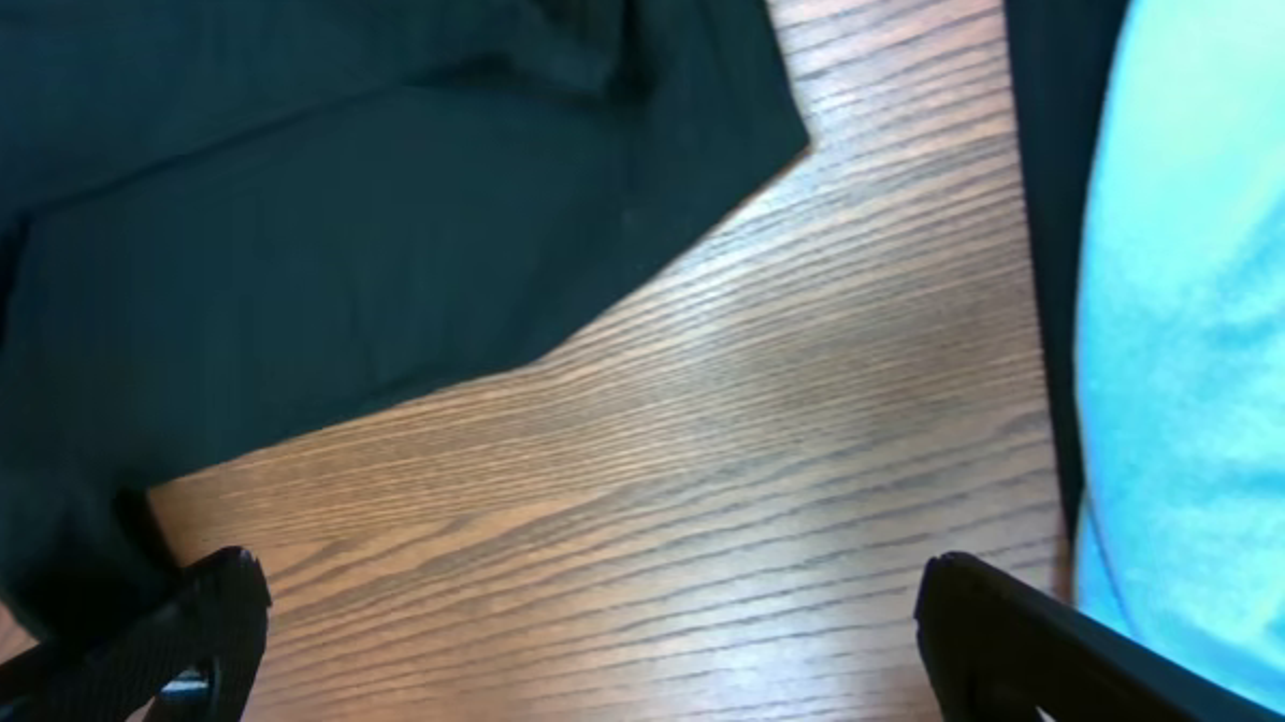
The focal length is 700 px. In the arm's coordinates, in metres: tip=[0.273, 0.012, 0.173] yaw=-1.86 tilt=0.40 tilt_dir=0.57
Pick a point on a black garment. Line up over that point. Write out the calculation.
Black garment: at (308, 170)
Spot straight below the gripper: (740, 345)
Gap right in the picture ≈ -0.197 m
Gap up in the picture ≈ 0.070 m
Picture right, in the arm's axes = (cos(yaw), sin(yaw)) = (cos(-1.86), sin(-1.86)) = (-0.285, -0.958)
Picture up, in the arm's axes = (-sin(yaw), cos(yaw)) = (0.958, -0.285)
Move = gap right · picture right + gap up · picture up = -0.197 · (-0.285, -0.958) + 0.070 · (0.958, -0.285) = (0.123, 0.169) m
New position = tip + move = (0.273, 0.012) + (0.123, 0.169) = (0.396, 0.181) m
Distance to move = √(0.123² + 0.169²) = 0.209 m
Lined up to begin with (within 0.02 m)? 0.209 ≥ 0.02, so no
